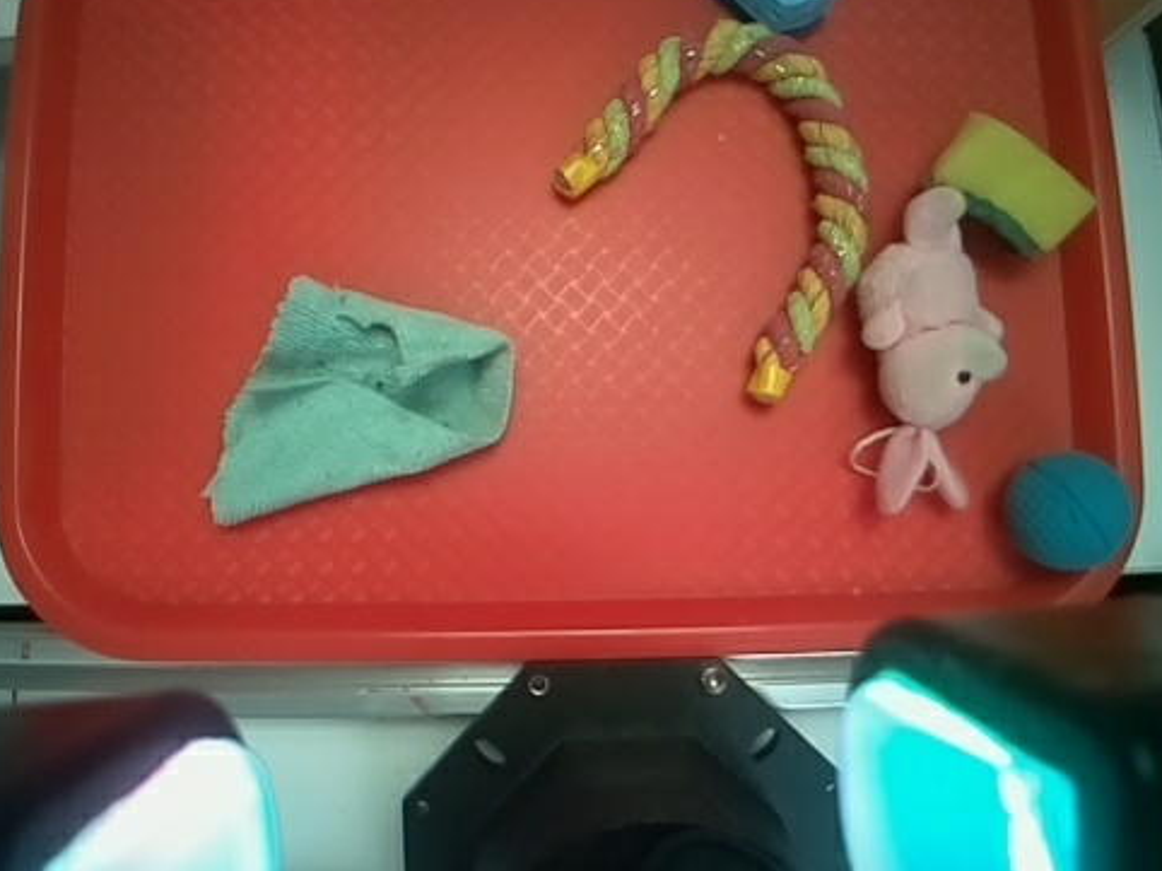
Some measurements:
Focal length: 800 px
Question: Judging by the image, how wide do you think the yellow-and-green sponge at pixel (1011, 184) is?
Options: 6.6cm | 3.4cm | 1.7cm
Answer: 3.4cm

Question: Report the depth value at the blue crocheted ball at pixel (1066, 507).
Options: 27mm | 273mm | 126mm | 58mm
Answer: 273mm

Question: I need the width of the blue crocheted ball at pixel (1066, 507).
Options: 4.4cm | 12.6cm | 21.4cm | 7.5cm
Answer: 4.4cm

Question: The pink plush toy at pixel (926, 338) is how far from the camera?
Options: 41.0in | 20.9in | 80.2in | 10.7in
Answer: 10.7in

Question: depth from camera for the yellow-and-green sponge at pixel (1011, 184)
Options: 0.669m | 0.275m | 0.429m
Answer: 0.275m

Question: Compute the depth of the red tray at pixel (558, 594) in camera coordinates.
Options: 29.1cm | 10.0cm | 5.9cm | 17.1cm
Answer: 29.1cm

